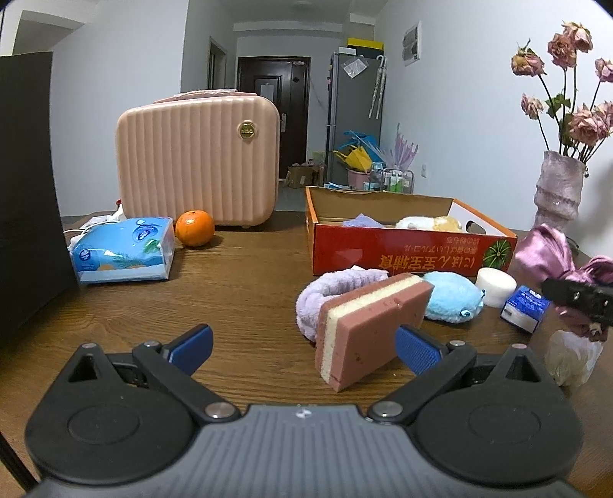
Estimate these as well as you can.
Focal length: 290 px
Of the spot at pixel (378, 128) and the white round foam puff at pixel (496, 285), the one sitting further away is the spot at pixel (378, 128).
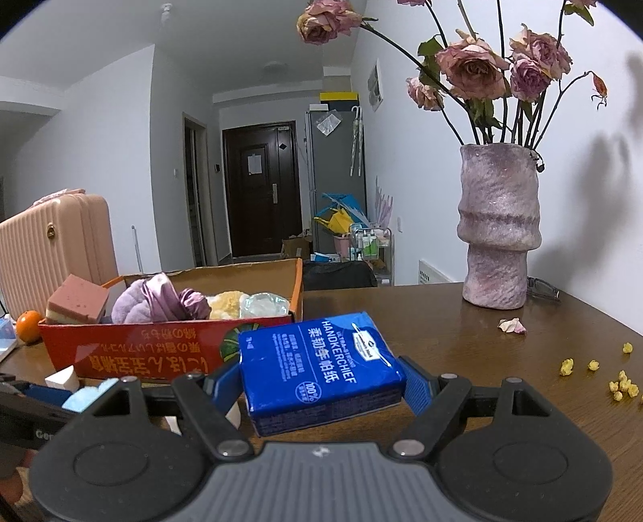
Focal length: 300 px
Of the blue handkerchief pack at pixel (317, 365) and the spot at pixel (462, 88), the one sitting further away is the spot at pixel (462, 88).
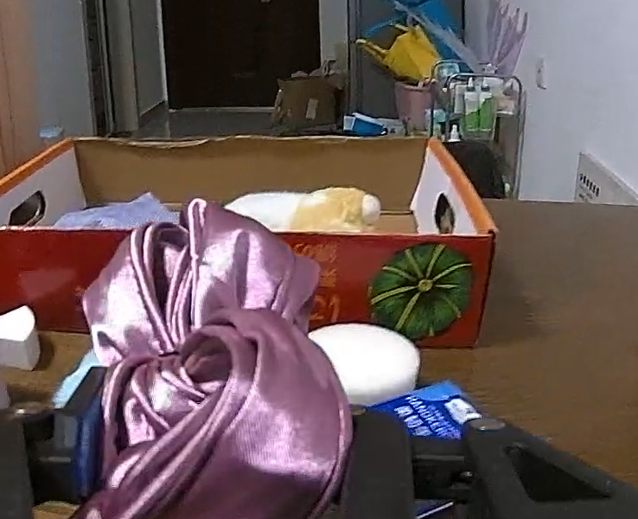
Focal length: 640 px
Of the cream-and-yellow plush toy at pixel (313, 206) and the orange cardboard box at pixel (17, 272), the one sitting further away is the cream-and-yellow plush toy.
